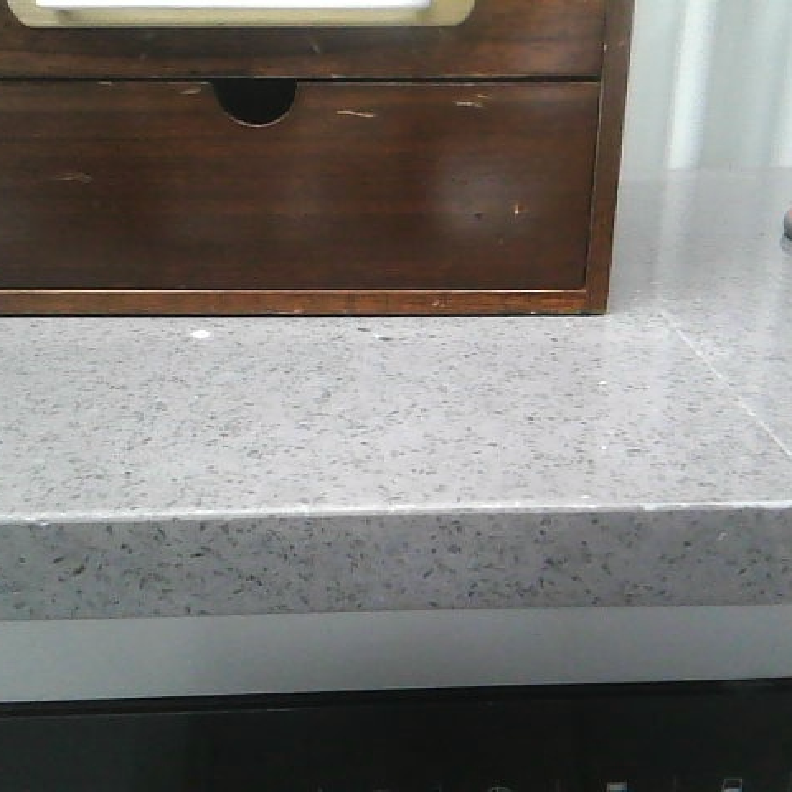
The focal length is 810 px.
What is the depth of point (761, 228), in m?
0.907
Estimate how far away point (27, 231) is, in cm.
40.5
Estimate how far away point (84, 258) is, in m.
0.410
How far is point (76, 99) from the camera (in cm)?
38.2
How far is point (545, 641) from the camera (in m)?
0.302
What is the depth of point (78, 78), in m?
0.376
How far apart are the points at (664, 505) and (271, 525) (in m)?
0.125
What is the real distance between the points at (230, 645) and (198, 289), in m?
0.192
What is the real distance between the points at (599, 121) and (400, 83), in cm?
9.6
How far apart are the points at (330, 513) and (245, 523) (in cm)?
2.7
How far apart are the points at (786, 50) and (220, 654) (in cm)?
84.4
